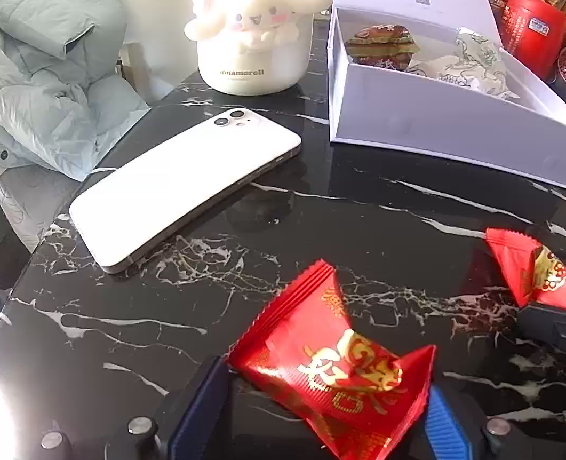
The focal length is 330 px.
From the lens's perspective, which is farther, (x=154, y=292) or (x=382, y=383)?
(x=154, y=292)

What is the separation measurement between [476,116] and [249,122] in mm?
158

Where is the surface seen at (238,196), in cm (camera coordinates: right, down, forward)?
(-2.6, -2.0, 18.7)

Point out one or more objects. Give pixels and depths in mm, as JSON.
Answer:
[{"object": "black marble tabletop", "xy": [384, 229], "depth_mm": 172}, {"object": "white phone", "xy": [182, 186], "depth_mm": 182}, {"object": "cream character bottle", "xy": [256, 31], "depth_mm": 197}, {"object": "crinkled red packet", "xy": [342, 383], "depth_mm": 90}]

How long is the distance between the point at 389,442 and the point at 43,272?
0.194 m

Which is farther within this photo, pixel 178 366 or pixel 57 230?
pixel 57 230

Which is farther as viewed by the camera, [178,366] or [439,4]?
[439,4]

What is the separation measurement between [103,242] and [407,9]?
0.406m

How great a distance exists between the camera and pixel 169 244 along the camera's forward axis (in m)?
0.165

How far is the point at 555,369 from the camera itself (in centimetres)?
11.4

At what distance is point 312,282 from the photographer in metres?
0.114

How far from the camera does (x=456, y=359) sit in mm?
123

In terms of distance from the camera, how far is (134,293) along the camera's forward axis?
146mm

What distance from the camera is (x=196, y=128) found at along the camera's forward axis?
0.220 m

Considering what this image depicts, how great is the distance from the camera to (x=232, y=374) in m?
0.121

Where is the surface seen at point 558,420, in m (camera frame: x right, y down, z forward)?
(0.133, 0.089, 0.096)

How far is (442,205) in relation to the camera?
0.612 ft

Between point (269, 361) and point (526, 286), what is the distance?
4.94 inches
